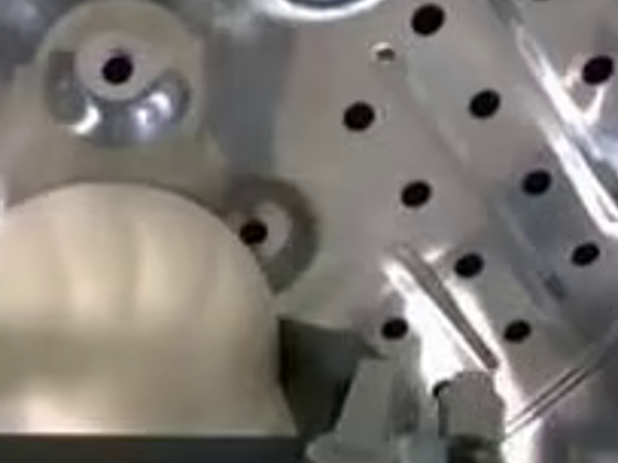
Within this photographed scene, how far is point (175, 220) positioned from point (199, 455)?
2.97 inches

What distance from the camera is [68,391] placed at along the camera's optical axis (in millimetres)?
220

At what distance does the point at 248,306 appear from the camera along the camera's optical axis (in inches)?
9.45

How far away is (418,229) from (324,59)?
49mm

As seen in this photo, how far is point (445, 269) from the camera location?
0.25 m

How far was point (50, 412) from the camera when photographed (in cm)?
21.9

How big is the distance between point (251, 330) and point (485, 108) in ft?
0.23

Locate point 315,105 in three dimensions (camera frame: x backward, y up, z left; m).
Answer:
(-0.219, 0.027, -0.001)

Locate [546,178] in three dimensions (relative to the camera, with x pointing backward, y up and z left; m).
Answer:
(-0.242, 0.013, -0.051)

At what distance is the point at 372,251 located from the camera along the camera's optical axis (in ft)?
0.80

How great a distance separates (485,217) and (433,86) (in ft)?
0.12

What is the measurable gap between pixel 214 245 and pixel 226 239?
0.038ft

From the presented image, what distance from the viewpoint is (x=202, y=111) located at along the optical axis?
0.705 feet

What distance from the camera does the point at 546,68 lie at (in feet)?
0.74

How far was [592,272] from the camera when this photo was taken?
0.26 m

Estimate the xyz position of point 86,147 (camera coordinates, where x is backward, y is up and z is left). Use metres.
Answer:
(-0.214, 0.018, 0.047)

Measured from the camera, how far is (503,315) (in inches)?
10.17

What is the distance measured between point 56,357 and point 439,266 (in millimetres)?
90
